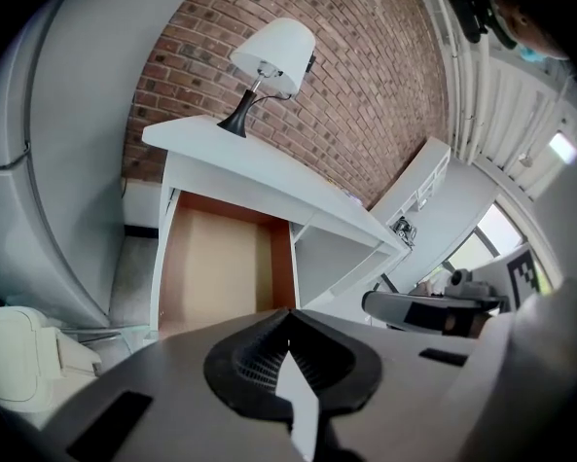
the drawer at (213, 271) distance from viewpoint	32 cm
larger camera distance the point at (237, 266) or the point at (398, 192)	the point at (398, 192)
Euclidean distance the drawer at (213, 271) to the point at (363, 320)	155 cm
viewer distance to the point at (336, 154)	95 cm
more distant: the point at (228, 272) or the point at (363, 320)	the point at (363, 320)
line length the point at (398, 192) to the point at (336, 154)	100 cm
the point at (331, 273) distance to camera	86 cm
